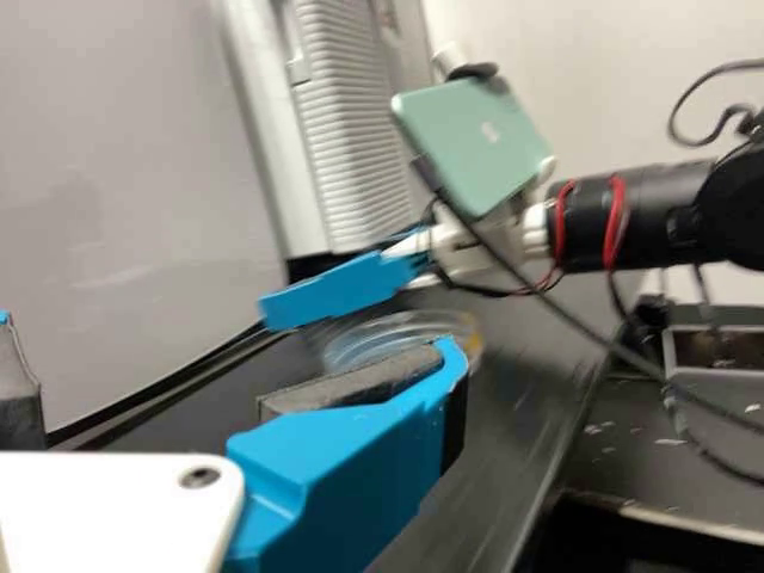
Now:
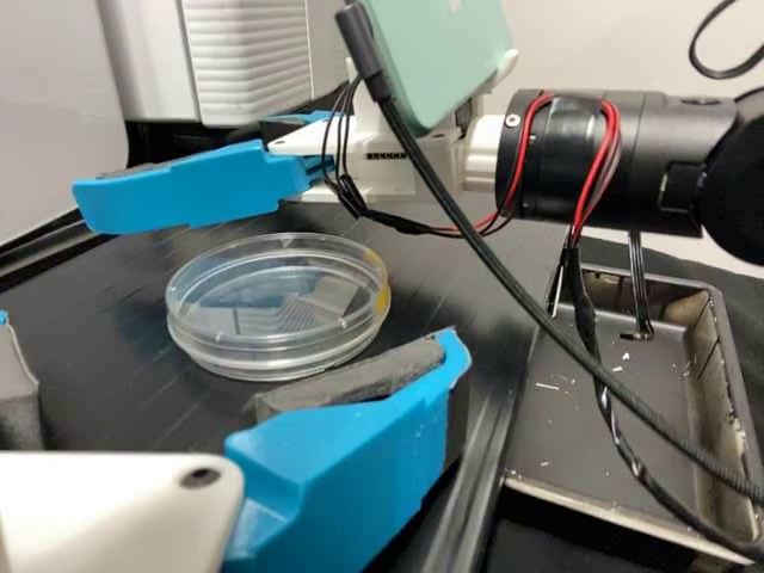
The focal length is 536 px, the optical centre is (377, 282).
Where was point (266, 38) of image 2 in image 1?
[375, 185]
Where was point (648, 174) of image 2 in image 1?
[655, 221]
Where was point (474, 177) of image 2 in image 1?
[531, 248]
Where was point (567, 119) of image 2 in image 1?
[587, 195]
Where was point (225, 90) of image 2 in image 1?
[348, 226]
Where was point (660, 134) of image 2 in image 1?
[657, 191]
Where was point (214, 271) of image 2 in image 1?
[352, 346]
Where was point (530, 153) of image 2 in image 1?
[567, 223]
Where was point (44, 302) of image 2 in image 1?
[244, 381]
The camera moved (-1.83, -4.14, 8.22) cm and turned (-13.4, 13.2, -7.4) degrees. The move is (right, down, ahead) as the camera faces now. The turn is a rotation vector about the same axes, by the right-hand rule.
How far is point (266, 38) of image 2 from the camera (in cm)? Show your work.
In image 1: (375, 185)
Lens distortion: small
Corrected for the turn = (375, 185) rotated by (13.4, -13.2, 7.4) degrees = (267, 35)
Disparity in y = 35 − 38 = -3 px, too small to triangulate
Estimated depth ≈ 41.1 cm
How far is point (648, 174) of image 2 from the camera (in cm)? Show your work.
In image 1: (655, 221)
Lens distortion: small
Corrected for the turn = (655, 221) rotated by (13.4, -13.2, 7.4) degrees = (534, 128)
Disparity in x = 534 − 648 = -114 px
Pixels from centre = 534 − 377 = 157 px
Depth = (focal length × move right − pixels from centre × move ahead) / disparity = (536 × (-1.83) − 157 × 8.22) / (-114) = (-980.88 − 1290.54) / (-114) = -2271.42 / (-114) = 19.9 cm
